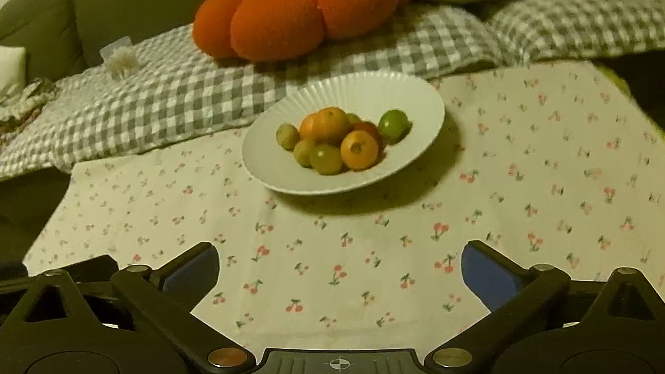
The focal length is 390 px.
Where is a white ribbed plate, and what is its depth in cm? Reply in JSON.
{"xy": [367, 93], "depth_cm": 44.5}
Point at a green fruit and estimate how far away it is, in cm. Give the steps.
Pixel: (393, 125)
Opposite edges: (382, 136), (405, 113)
Span in the image = sqrt((405 - 382)^2 + (136 - 113)^2) = 33 px
Real span ≈ 3.2 cm
Distance = focal length * real span / span in the image = 390 * 3.2 / 33 = 37.8 cm
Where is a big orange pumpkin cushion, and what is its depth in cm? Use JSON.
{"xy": [282, 16], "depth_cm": 45.5}
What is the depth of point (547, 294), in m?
0.07
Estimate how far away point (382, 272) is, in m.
0.27
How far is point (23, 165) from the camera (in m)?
0.57
